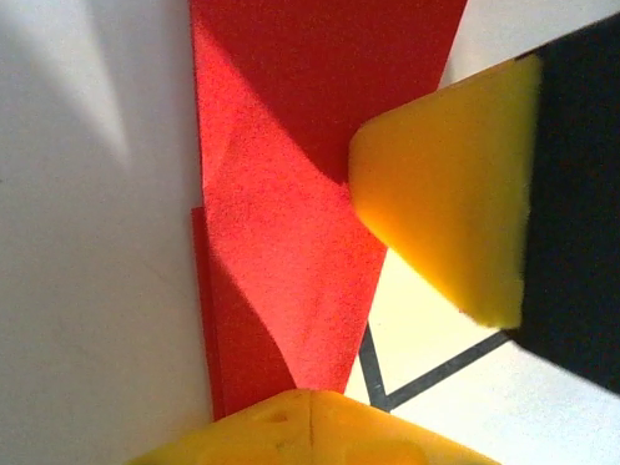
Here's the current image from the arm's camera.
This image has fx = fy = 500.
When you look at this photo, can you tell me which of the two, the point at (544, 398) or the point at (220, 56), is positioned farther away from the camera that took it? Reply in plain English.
The point at (544, 398) is further.

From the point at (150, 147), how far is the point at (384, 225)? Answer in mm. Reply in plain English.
The distance is about 39 millimetres.

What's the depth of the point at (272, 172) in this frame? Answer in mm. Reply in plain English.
Roughly 82 millimetres.

